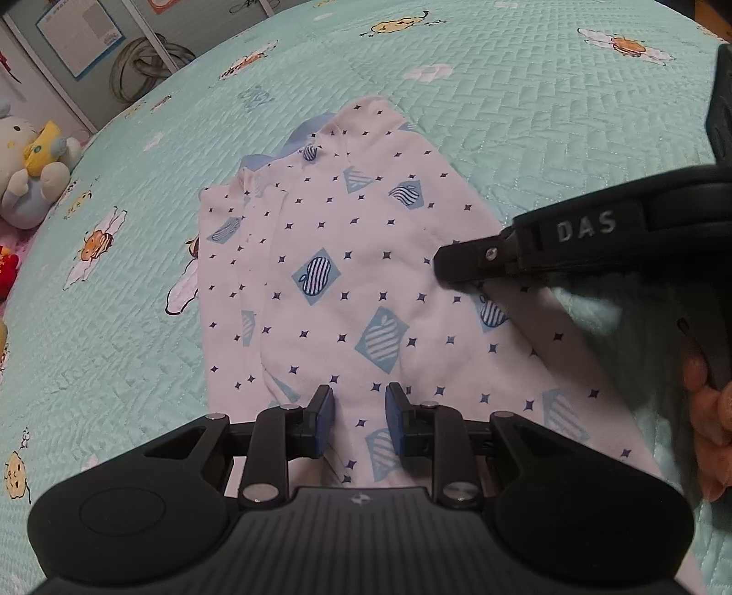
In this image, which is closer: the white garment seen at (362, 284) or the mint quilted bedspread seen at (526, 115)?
The white garment
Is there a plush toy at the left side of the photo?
Yes, a pale plush toy holding something yellow is at the left side.
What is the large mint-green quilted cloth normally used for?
Covering a bed
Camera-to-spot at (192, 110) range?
48.8 cm
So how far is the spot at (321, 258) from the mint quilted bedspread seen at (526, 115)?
20.2 cm
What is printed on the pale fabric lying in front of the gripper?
It has small dark diamond-like marks and larger blue diamonds, some with striped fruit-like shapes.
